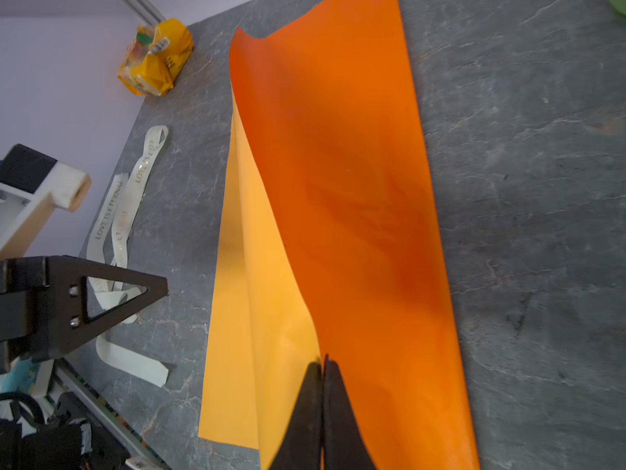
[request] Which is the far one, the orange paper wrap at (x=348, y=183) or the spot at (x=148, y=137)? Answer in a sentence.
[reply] Depth comparison of the orange paper wrap at (x=348, y=183) and the spot at (x=148, y=137): the farther is the spot at (x=148, y=137).
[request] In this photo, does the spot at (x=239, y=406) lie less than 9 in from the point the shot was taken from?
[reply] No.
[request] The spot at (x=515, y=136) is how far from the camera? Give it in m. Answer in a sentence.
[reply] In this image, the depth of the spot at (x=515, y=136) is roughly 0.23 m.
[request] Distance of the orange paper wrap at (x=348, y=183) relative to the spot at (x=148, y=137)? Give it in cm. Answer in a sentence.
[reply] The distance from the spot at (x=148, y=137) to the orange paper wrap at (x=348, y=183) is 47 cm.
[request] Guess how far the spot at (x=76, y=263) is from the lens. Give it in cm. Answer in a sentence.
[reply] In this image, the depth of the spot at (x=76, y=263) is roughly 20 cm.
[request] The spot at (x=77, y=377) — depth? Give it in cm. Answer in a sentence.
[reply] The distance from the camera to the spot at (x=77, y=377) is 45 cm.
